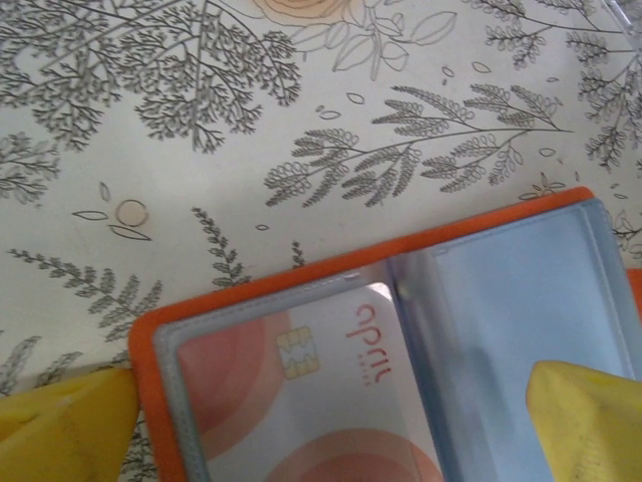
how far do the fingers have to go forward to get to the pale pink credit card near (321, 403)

0.6 centimetres

